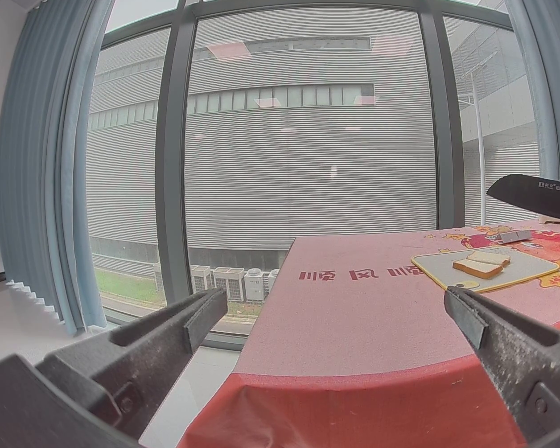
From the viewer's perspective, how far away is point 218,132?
3.977ft

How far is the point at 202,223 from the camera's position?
4.331 feet

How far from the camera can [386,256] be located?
1.645ft

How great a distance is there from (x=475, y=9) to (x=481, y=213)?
1288mm

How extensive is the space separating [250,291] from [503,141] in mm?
1680

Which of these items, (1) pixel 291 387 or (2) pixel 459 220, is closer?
(1) pixel 291 387

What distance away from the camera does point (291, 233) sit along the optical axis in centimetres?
123.3

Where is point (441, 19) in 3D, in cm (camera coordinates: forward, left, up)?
(73.8, -82.8, 107.1)

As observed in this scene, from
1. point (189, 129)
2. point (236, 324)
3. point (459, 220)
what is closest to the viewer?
point (459, 220)

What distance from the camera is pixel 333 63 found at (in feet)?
3.349

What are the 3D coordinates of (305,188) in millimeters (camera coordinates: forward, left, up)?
(1178, -129, 177)

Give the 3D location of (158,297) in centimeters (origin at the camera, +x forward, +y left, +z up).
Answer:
(142.2, 76.6, -47.5)

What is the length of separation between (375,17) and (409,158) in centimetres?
86.6

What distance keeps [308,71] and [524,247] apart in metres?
1.204

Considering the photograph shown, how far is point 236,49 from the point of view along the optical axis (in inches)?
43.29

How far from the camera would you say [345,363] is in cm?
21.2

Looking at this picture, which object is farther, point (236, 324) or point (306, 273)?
point (236, 324)

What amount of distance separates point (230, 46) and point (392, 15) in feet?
3.212

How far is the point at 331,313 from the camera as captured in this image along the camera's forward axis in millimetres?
307

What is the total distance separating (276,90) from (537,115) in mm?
1469

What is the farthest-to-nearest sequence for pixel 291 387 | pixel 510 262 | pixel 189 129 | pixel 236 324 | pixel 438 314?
pixel 236 324, pixel 189 129, pixel 510 262, pixel 438 314, pixel 291 387

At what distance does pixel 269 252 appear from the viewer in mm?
1275
